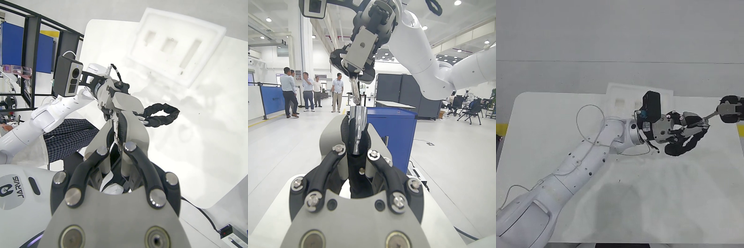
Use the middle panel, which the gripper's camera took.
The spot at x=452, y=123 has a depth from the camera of 432 centimeters.
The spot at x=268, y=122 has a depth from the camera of 299 centimeters.
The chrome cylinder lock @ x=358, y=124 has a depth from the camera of 12 centimeters.
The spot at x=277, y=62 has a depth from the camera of 497 centimeters.
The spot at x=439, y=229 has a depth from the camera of 34 centimeters.
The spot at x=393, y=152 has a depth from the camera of 117 centimeters.
